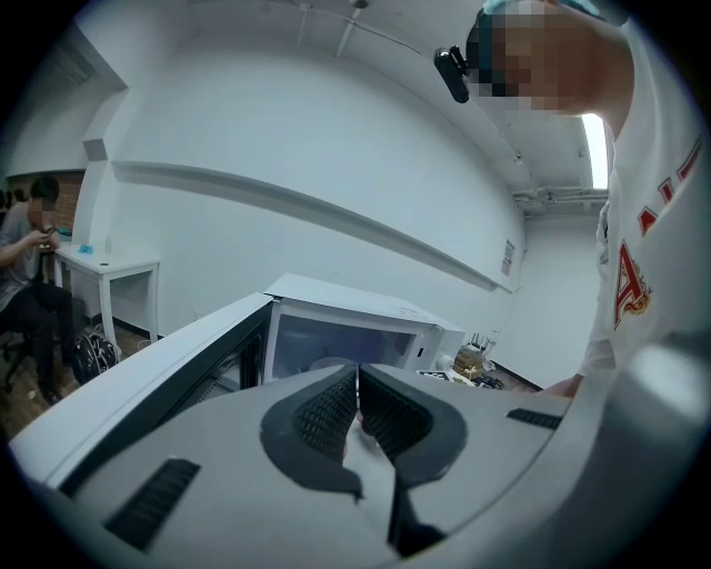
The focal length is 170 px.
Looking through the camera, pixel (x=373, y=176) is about 1195 mm away.
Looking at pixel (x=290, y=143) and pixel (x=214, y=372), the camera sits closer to pixel (x=214, y=372).
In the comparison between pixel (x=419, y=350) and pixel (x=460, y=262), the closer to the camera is pixel (x=419, y=350).
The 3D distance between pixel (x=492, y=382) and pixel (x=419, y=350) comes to 2393 mm.
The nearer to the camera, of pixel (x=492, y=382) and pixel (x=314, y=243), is pixel (x=314, y=243).
